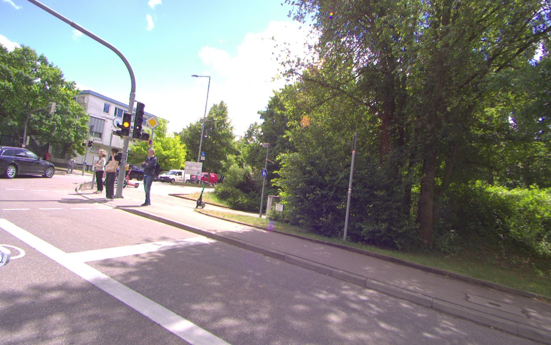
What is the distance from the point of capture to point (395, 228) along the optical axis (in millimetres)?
7833

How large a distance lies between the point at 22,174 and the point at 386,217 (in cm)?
1688

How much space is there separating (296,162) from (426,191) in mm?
4264

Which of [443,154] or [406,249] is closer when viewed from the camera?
[406,249]

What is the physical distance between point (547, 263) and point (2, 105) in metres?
44.2

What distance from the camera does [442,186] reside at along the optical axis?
944 cm

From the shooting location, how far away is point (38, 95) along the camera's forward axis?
94.7 feet

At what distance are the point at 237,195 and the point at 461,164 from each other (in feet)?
47.8

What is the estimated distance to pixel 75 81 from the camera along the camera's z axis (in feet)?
109

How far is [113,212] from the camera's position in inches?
321

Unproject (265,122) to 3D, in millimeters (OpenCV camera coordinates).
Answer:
(-1136, -5487, 27747)

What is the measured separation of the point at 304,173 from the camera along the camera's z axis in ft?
31.1

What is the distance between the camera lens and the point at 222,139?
28.0m

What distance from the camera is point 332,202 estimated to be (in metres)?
8.80

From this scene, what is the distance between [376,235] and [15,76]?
3933cm

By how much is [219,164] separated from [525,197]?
22.3 m

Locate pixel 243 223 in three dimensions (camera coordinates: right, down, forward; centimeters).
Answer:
(-105, 131, 884)

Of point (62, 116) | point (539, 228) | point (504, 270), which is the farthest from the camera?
point (62, 116)

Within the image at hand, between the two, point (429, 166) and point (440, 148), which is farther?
point (440, 148)

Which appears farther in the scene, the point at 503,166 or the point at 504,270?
the point at 503,166

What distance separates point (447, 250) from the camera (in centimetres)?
866

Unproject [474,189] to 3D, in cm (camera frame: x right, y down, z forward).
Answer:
(869, 40, 1244)

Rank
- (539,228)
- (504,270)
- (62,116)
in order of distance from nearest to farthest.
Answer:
(504,270)
(539,228)
(62,116)
